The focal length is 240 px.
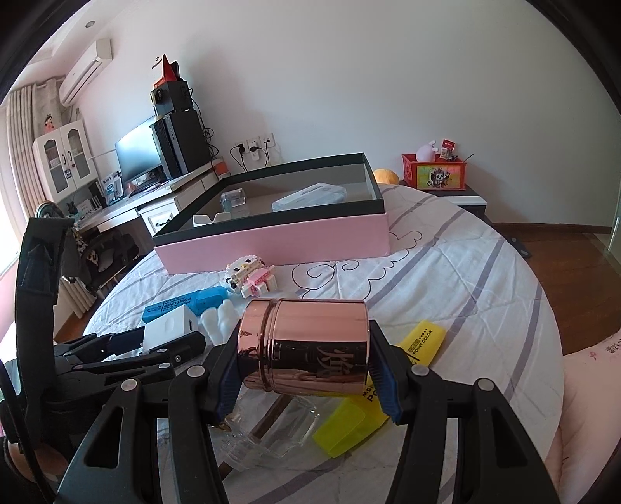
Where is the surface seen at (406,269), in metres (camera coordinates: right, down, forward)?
(0.091, 0.003, 0.204)

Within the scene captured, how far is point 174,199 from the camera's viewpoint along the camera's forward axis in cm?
99.6

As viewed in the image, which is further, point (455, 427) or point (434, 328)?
point (434, 328)

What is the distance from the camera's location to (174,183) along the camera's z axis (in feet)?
3.21

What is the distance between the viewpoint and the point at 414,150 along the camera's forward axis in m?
1.18

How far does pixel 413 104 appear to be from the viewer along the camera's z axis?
1.01 m

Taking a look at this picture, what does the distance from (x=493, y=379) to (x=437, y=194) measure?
3.866 feet

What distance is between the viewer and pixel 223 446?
10.6cm

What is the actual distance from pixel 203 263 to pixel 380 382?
248 millimetres

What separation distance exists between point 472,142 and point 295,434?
1623 millimetres

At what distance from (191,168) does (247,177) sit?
3.144ft

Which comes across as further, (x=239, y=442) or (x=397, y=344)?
(x=397, y=344)

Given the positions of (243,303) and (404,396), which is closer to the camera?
(404,396)

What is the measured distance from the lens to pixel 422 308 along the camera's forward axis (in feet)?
0.54

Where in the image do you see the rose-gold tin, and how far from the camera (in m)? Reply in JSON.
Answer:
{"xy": [311, 345], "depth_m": 0.087}

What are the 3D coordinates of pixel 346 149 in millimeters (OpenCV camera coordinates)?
(236, -672, 1255)

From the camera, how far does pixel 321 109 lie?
3.719 feet

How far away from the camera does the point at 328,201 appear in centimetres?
30.1
